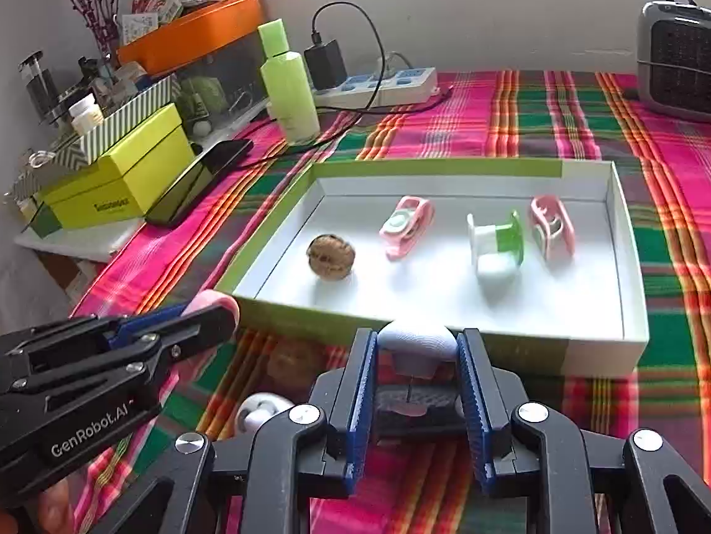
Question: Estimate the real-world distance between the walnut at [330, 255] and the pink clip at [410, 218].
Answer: roughly 58 mm

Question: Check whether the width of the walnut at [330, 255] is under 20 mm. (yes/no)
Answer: no

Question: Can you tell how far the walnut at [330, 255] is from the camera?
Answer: roughly 242 mm

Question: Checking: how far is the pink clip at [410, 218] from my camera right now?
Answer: roughly 255 mm

